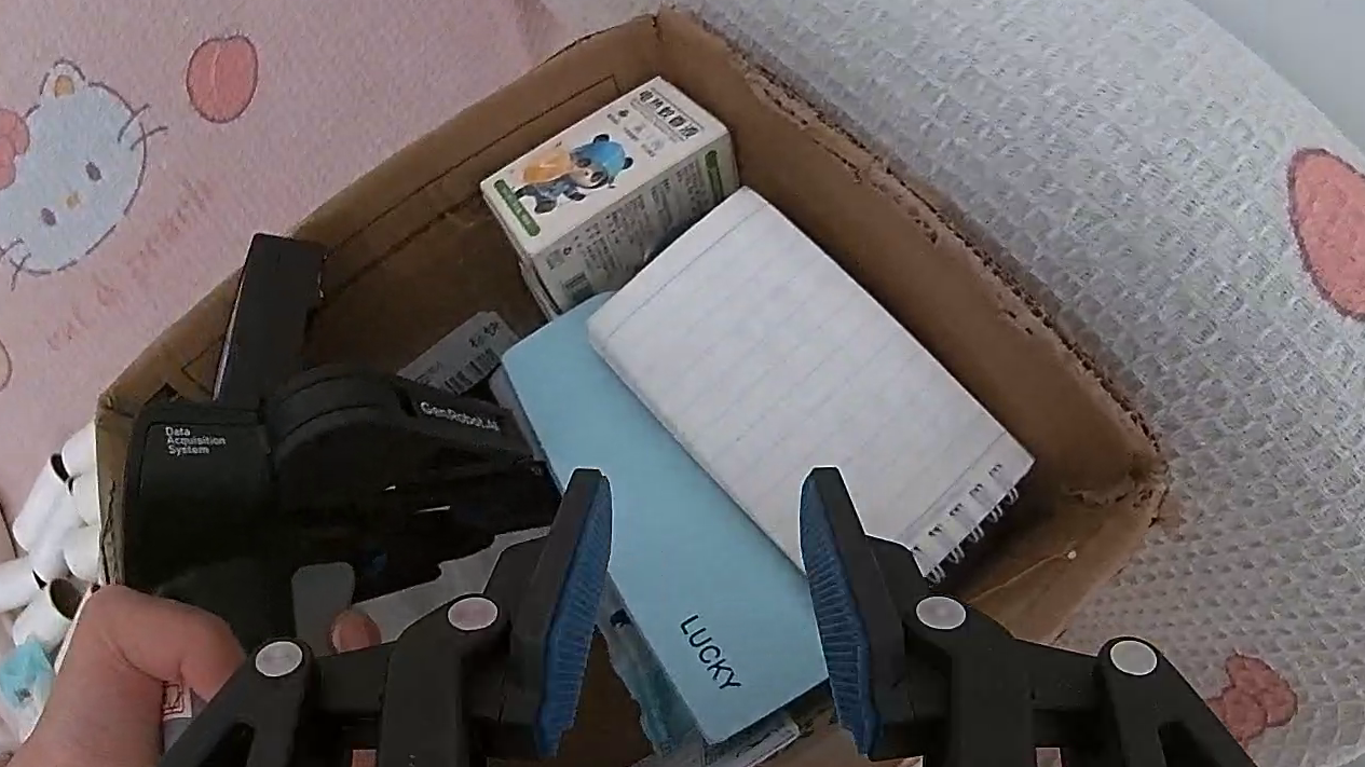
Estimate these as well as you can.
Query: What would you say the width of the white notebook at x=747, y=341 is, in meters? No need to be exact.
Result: ~0.07 meters
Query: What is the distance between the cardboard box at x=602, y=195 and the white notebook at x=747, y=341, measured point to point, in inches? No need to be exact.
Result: ~3 inches
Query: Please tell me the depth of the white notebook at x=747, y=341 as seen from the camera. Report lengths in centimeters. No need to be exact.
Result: ~20 centimeters
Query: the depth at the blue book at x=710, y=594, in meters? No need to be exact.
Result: ~0.18 meters
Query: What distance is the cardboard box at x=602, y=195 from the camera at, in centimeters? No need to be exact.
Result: ~23 centimeters
